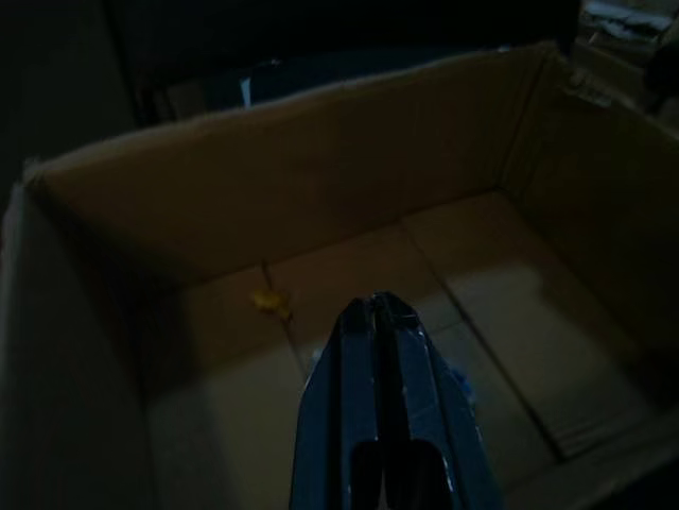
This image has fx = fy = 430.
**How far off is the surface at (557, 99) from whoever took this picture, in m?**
Close to 0.383 m.

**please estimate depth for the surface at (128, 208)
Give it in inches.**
12.8 in from the camera.

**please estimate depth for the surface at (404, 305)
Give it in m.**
It's about 0.090 m away.

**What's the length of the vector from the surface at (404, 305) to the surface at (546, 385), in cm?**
Estimated: 32.9 cm.

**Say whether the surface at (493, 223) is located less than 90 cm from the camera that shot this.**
Yes.

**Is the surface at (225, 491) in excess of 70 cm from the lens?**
No.

